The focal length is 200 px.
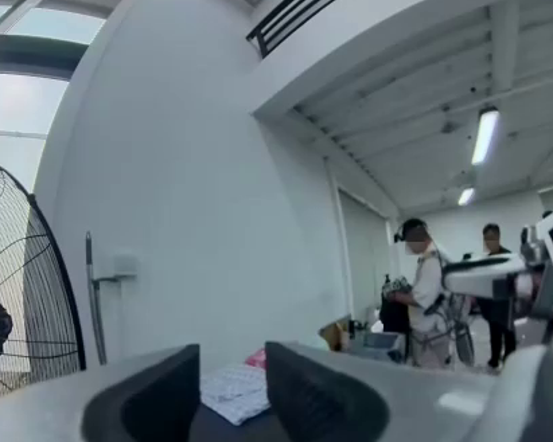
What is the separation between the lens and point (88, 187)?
560mm

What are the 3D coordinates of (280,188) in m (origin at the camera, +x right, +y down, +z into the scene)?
(0.032, -0.238, 1.514)

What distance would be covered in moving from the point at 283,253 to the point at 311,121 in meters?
1.48

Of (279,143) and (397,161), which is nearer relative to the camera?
(279,143)

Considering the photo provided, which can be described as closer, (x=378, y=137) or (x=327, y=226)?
(x=327, y=226)

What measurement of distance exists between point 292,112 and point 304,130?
0.21m

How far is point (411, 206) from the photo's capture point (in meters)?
5.28

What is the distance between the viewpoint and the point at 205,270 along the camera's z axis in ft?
2.88

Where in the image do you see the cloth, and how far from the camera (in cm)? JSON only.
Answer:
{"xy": [238, 390], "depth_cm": 40.9}

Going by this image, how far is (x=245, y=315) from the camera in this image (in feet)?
3.27

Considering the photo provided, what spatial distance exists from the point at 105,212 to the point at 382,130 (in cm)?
273.8

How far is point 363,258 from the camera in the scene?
3.17m

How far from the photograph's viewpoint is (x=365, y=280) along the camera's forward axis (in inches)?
121.27

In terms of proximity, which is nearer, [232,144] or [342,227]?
[232,144]

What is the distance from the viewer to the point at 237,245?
3.512 feet

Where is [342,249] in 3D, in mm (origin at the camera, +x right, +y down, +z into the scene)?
(689, 283, 2126)

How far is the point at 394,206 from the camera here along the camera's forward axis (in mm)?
5036

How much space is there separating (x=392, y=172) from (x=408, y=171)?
0.933 feet
